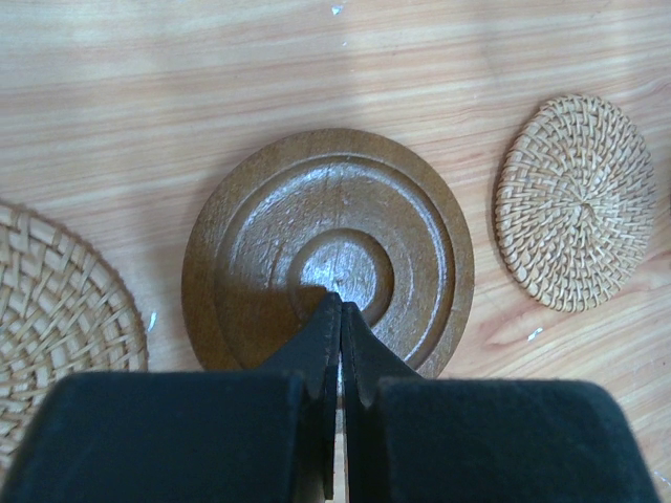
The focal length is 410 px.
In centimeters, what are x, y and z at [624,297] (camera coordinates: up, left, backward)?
(-2.2, -14.8, -21.2)

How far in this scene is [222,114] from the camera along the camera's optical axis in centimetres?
13.6

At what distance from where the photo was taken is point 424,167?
0.500 feet

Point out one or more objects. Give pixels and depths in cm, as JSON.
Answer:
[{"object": "brown coaster", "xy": [316, 210], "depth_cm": 14.2}]

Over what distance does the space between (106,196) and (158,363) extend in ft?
0.186

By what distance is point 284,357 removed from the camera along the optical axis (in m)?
0.087

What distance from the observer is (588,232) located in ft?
0.624

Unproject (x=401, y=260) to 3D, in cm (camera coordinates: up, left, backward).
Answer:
(-0.2, -2.2, -15.5)

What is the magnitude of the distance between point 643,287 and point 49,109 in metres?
0.272

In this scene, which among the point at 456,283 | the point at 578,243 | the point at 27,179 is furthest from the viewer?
the point at 578,243

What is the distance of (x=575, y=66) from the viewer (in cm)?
18.6

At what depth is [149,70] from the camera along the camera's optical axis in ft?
0.417

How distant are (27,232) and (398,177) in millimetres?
118

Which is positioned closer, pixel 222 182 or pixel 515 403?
pixel 515 403

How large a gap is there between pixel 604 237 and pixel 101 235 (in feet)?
0.694

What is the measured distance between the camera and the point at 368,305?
0.504 feet

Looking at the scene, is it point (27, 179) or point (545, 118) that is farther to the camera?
point (545, 118)

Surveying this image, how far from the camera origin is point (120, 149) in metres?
0.127
